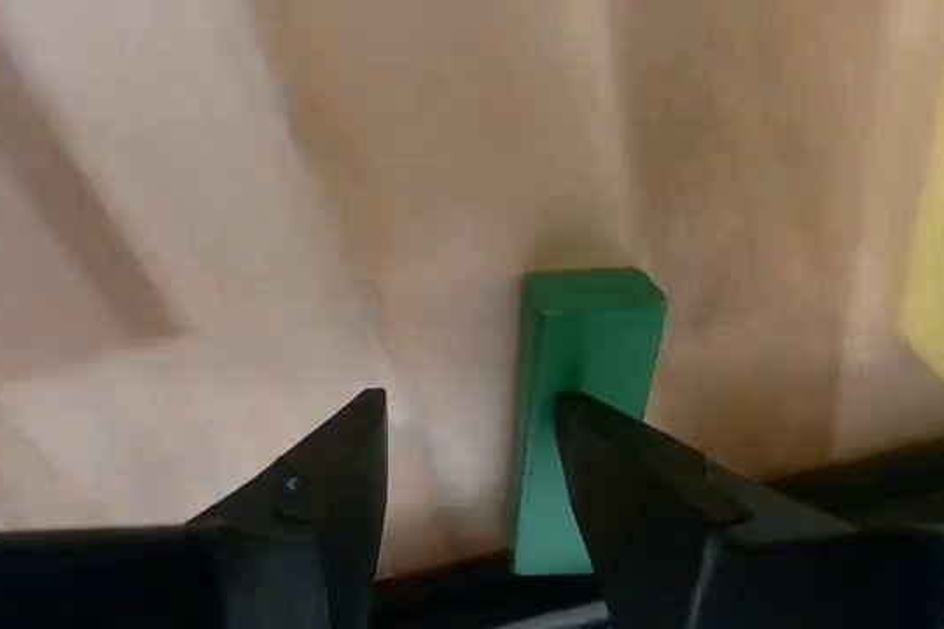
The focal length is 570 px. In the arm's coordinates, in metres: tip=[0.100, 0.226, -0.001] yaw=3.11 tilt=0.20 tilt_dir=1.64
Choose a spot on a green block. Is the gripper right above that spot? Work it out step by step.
Green block: pixel (584, 352)
Going straight down, the gripper lands at: (484, 369)
Gap right in the image: about 0.016 m
Gap up in the image: about 0.014 m
Image right, in the arm's axes = (cos(yaw), sin(yaw)) = (cos(3.11), sin(3.11)) = (-1.000, 0.032)
Image up, in the arm's axes = (-sin(yaw), cos(yaw)) = (-0.032, -1.000)
Move = gap right * image right + gap up * image up = 0.016 * (-1.000, 0.032) + 0.014 * (-0.032, -1.000) = (-0.016, -0.013) m
Target = tip + move = (0.100, 0.226) + (-0.016, -0.013) = (0.084, 0.213) m
Length of the move = sqrt((-0.016)^2 + (-0.013)^2) = 0.021 m
Lined up (within 0.02 m)? 0.021 >= 0.02, so no
